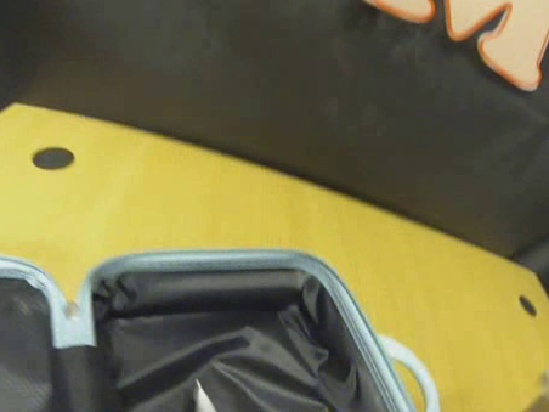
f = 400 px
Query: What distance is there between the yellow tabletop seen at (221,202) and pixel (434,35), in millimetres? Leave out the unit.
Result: 371
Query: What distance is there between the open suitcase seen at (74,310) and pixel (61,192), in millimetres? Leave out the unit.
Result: 229
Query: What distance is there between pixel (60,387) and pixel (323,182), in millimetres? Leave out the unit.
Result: 494
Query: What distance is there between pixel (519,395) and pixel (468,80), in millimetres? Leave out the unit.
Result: 492
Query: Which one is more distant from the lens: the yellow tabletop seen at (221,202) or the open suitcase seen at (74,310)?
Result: yellow tabletop
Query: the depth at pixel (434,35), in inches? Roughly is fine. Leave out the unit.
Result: 17
